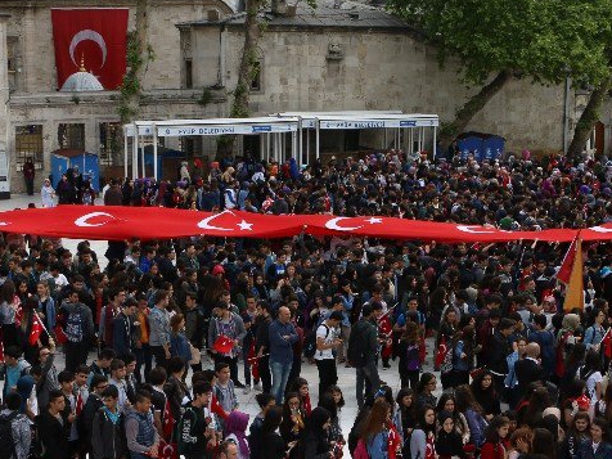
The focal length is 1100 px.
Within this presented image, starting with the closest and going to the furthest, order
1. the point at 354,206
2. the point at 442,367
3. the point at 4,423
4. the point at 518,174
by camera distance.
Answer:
the point at 4,423
the point at 442,367
the point at 354,206
the point at 518,174

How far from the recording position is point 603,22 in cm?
4089

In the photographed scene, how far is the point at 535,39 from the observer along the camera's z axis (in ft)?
128

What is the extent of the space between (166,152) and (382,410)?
1068 inches

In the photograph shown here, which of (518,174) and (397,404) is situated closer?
(397,404)

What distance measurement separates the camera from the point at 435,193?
26.0m

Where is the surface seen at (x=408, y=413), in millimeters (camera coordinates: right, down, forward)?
(1035, 1860, 11109)

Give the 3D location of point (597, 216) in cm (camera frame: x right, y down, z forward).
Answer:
(644, -29, 2406)

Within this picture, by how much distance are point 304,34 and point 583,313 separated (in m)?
28.8

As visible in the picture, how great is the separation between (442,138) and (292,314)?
104 ft

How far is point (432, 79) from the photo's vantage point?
149ft

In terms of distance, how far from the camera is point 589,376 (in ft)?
40.3

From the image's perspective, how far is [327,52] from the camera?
1696 inches

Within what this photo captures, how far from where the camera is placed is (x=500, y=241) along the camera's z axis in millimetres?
19001

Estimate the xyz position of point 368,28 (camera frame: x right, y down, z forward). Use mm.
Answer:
(2470, -7920, 43485)

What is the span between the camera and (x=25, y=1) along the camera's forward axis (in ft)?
152

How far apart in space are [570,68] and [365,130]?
323 inches

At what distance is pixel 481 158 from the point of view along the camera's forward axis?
3966cm

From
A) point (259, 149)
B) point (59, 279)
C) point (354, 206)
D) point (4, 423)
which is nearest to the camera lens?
point (4, 423)

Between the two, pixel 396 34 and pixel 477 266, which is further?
pixel 396 34

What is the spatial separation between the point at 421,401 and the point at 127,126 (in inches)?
900

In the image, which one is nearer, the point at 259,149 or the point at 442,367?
the point at 442,367

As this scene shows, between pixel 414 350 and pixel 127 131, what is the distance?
64.6 feet
